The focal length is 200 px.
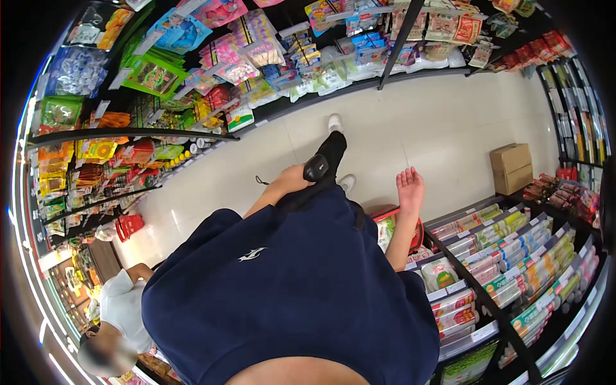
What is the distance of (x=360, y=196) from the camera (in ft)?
4.852

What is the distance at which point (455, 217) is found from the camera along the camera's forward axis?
1.238 meters

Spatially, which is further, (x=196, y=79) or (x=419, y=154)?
(x=419, y=154)

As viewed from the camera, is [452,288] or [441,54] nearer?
[452,288]

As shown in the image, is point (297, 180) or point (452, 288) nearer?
point (297, 180)

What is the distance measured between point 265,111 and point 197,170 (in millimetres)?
867

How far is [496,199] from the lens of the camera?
45.61 inches

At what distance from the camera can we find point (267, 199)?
49.9cm

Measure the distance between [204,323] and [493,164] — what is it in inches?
75.57

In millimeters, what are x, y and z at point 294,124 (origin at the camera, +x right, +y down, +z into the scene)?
(-151, -611, 1402)

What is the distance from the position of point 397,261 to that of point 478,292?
56.2cm

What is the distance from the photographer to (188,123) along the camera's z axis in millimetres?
1024

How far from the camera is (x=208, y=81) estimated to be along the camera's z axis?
71.1 cm

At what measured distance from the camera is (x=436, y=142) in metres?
1.213

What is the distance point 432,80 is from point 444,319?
1.525 meters

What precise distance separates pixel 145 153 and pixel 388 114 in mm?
1771

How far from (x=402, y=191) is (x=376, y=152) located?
3.035ft

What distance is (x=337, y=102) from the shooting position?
130.8cm

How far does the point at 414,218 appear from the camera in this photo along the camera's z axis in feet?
1.585

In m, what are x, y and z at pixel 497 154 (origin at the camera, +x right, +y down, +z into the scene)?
(1.441, -0.399, 1.010)

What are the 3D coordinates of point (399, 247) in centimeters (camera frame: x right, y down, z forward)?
(22.5, 11.1, 48.1)

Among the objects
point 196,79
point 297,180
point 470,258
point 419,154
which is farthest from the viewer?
point 419,154

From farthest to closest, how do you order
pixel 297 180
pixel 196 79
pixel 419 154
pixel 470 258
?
pixel 419 154 > pixel 470 258 > pixel 196 79 > pixel 297 180
